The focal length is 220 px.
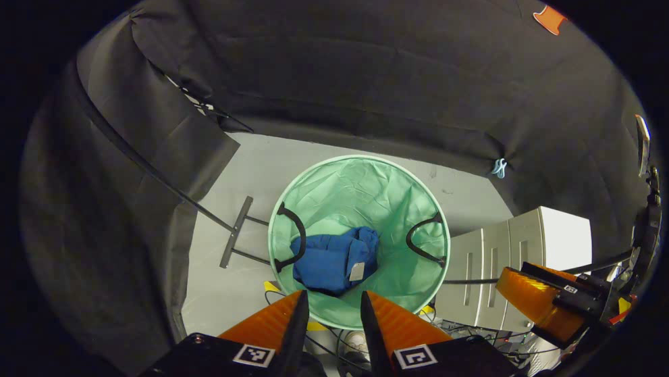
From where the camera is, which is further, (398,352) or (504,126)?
(504,126)

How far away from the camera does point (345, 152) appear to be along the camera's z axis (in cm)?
99.5

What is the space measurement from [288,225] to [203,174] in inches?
24.18

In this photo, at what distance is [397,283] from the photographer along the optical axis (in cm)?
46.9

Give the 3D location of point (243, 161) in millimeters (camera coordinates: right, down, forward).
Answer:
(-407, -140, 901)

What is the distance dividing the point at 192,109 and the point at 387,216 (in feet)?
2.579

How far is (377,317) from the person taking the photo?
10.1 cm

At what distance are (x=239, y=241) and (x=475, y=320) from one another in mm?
882

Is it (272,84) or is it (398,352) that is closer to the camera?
(398,352)

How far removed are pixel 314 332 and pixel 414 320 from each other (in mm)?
747

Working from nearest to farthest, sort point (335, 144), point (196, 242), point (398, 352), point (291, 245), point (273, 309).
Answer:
point (398, 352)
point (273, 309)
point (291, 245)
point (196, 242)
point (335, 144)

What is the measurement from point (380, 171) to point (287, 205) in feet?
0.709

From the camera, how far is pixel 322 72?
1.982 ft

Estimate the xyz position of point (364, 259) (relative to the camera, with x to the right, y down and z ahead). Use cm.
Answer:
(10.5, 27.9, 70.5)

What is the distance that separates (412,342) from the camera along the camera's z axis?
71 millimetres

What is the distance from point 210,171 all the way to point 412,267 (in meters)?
0.850

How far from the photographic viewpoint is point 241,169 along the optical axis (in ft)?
2.900

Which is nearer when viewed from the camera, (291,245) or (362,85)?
(291,245)

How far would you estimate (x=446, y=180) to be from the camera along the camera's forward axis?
3.417ft

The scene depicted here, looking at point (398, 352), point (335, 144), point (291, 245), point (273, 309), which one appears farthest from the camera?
point (335, 144)

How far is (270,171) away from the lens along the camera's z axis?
2.942 feet

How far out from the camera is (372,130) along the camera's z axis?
88.3 centimetres

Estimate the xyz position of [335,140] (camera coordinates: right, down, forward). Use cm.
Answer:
(0.2, -24.7, 96.2)
